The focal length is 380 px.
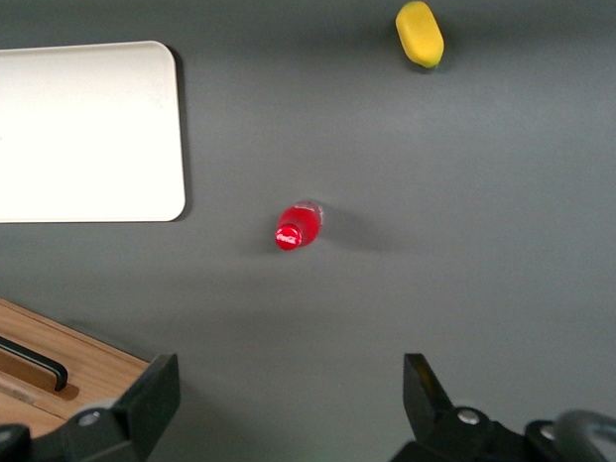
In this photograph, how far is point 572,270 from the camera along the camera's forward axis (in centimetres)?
55.4

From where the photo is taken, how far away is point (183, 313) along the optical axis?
632 millimetres

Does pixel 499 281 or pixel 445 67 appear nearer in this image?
pixel 445 67

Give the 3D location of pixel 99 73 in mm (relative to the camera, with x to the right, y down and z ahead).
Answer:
(-318, -240, 579)

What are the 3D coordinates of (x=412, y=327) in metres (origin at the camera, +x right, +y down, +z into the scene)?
(0.162, 0.151, 0.594)

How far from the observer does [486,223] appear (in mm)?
555

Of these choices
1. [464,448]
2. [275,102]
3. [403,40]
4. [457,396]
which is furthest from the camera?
[457,396]

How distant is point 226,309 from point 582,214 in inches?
21.79

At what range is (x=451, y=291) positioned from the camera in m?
0.578

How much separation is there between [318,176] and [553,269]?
37.1 centimetres

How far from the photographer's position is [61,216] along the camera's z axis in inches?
24.65

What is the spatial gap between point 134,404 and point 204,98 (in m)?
0.532

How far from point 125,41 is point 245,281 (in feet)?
1.330

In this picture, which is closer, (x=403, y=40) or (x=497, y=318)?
(x=403, y=40)

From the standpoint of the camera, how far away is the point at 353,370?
61.7 cm

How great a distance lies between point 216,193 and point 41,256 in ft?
1.081

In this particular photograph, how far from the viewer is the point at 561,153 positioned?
1.734 ft

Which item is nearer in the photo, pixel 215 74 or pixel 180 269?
pixel 215 74

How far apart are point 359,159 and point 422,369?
1.526ft

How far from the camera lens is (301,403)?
0.637 meters

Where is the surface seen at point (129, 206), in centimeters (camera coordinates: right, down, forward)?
(-28.5, -3.9, 61.0)

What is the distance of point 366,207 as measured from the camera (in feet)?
1.871

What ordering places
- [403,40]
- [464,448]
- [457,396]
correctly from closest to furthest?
[464,448] → [403,40] → [457,396]
